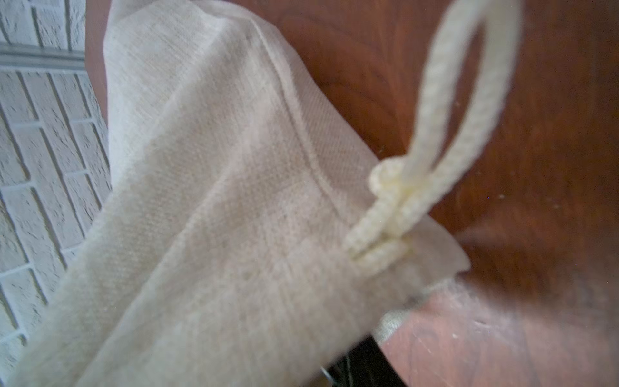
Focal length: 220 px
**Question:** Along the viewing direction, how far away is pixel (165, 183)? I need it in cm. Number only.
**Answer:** 7.4

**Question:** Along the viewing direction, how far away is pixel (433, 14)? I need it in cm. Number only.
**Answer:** 7.1

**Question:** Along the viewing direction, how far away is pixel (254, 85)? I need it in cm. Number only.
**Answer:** 8.8

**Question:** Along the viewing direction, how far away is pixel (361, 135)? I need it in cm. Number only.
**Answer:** 9.5

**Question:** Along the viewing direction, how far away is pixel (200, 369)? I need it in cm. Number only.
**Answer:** 6.6

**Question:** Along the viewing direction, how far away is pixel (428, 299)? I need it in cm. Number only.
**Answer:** 9.8

